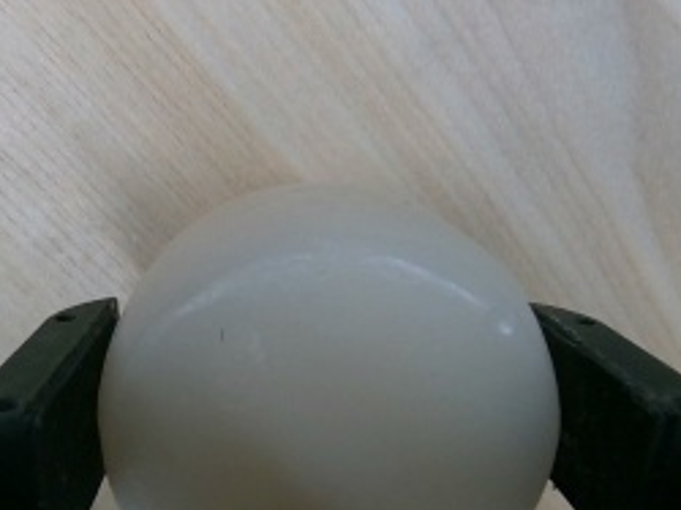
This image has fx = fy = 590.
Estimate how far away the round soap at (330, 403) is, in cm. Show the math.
Actual span ≈ 6.3 cm
Endpoints: (102, 403), (557, 403)
Apparent span = 557 - 102 = 455 px
Depth = focal length · actual span / apparent span = 590 · 6.3 / 455 = 8.2 cm
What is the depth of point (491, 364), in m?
0.076
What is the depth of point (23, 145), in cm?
11.9
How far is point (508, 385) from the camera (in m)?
0.078
